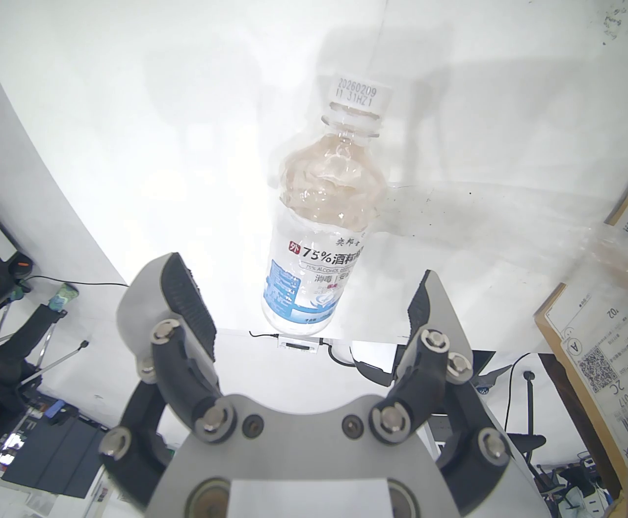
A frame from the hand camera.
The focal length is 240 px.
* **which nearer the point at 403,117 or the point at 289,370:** point at 403,117
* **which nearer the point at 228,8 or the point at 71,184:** point at 228,8
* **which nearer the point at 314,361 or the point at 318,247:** point at 318,247
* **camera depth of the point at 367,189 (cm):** 12.9
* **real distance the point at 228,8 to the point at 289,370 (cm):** 184.7
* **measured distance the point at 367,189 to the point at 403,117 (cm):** 5.5
